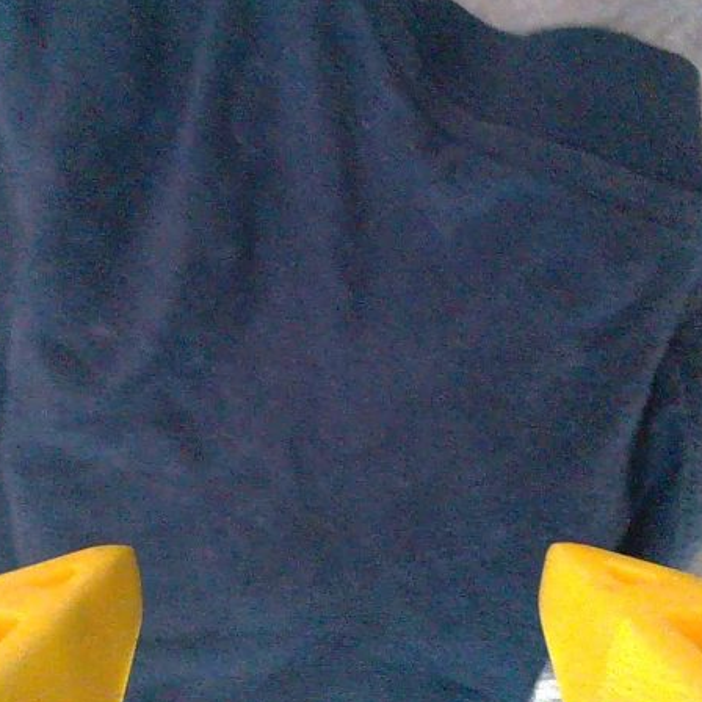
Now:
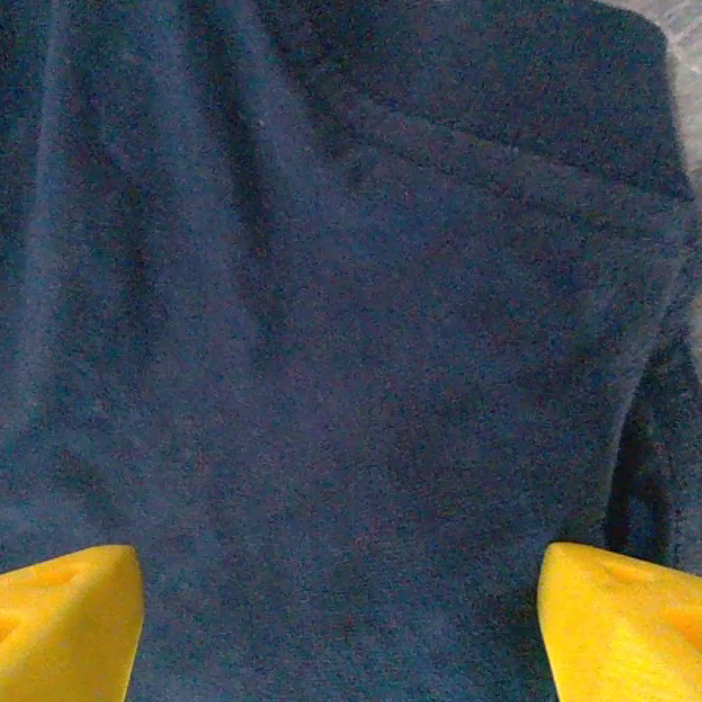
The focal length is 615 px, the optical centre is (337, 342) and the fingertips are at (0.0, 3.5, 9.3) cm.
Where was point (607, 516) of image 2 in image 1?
[630, 459]
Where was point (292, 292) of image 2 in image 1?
[378, 265]
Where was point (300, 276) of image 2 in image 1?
[387, 252]
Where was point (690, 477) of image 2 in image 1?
out of view
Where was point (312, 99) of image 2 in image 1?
[413, 106]
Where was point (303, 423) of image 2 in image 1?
[376, 377]
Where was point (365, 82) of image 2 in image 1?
[458, 95]
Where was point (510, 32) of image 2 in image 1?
[577, 62]
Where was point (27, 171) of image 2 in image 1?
[165, 154]
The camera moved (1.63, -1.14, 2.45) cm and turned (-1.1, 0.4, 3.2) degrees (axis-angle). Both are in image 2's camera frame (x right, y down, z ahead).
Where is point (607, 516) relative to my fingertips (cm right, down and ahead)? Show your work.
Match in image 1: (630, 459)
Lens distortion: small
Corrected for the turn = (630, 459) rotated by (1.1, -0.4, -3.2) degrees = (630, 430)
Disparity in y = 430 - 516 = -86 px
Pixels from centre = 430 - 342 = 88 px
Depth = (focal length * move down - pixels from centre * move ahead) / disparity = (615 * (-1.14) - 88 * 2.45) / (-86) = (-701.1 - 215.6) / (-86) = -916.7 / (-86) = 10.7 cm
Right of the camera = (x - centre x) * depth / focal length = (607 - 337) * 10.7 / 615 = 4.7 cm
Down from the camera = (y - centre y) * depth / focal length = (516 - 342) * 10.7 / 615 = 3.0 cm
From the fingertips = (right, down, depth) - fingertips = (4.7, 3.0, 10.7) - (0.0, 3.5, 9.3) = (4.7, -0.5, 1.4) cm
Between the fingers? maybe
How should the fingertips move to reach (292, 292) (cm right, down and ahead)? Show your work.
Match in image 1: (378, 265)
Lens distortion: small
Corrected for the turn = (378, 265) rotated by (1.1, -0.4, -3.2) degrees = (369, 251)
Disparity in x = 369 - 292 = 77 px
Pixels from centre = 369 - 337 = 32 px
Depth = (focal length * move right - pixels from centre * move ahead) / disparity = (615 * 1.63 - 32 * 2.45) / 77 = (1002.45 - 78.4) / 77 = 924.05 / 77 = 12.0 cm
Right of the camera = (x - centre x) * depth / focal length = (292 - 337) * 12.0 / 615 = -0.9 cm
Down from the camera = (y - centre y) * depth / focal length = (292 - 342) * 12.0 / 615 = -1.0 cm
From the fingertips = (right, down, depth) - fingertips = (-0.9, -1.0, 12.0) - (0.0, 3.5, 9.3) = (-0.9, -4.5, 2.7) cm
Between the fingers? no
